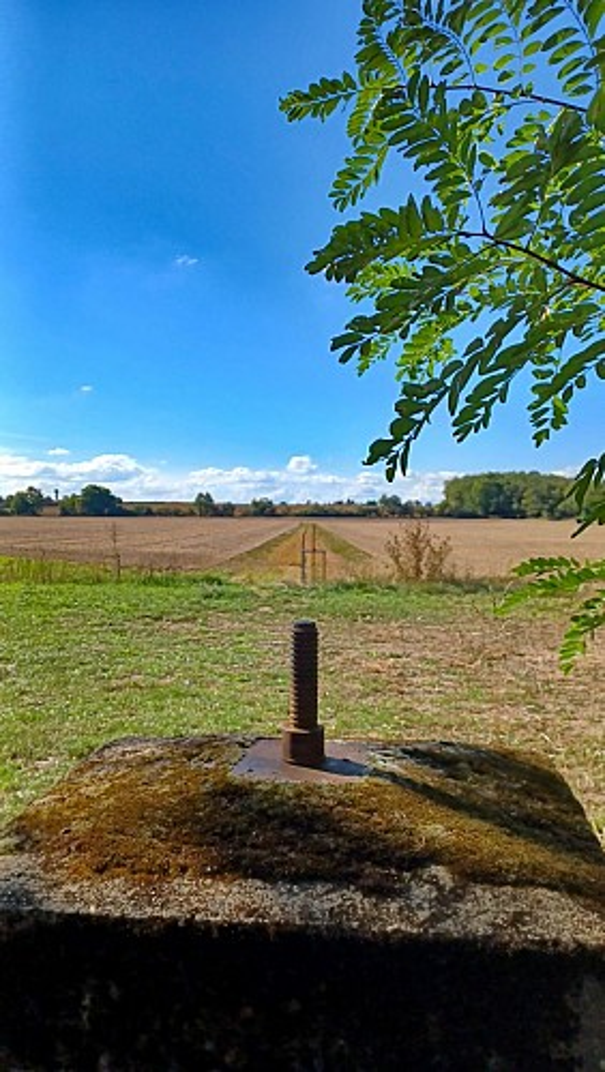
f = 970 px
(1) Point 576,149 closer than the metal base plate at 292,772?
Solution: Yes
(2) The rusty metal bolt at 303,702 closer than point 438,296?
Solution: No
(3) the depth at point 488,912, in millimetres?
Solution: 951 mm
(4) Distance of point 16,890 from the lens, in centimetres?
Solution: 96.7 cm
